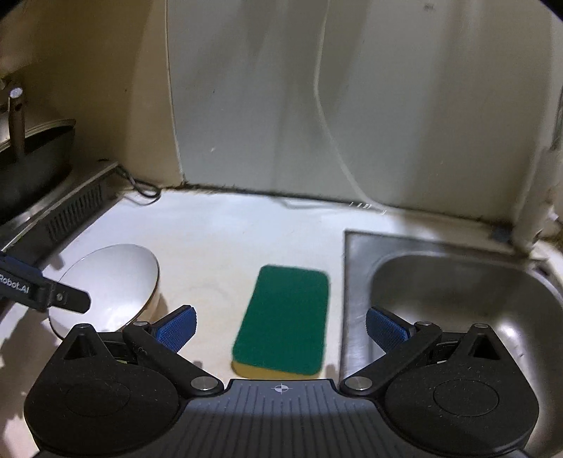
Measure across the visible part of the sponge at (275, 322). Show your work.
Real span: about 6.8 cm
Edges: (242, 320), (326, 327)
Apparent span = sqrt((326 - 242)^2 + (327 - 320)^2) = 84 px
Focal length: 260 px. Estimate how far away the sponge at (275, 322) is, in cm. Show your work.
Depth = focal length * real span / apparent span = 260 * 6.8 / 84 = 21.0 cm
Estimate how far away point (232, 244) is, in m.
0.328
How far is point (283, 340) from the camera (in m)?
0.192
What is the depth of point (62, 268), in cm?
28.2
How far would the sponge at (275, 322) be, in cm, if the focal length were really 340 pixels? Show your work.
Depth = focal length * real span / apparent span = 340 * 6.8 / 84 = 27.5 cm
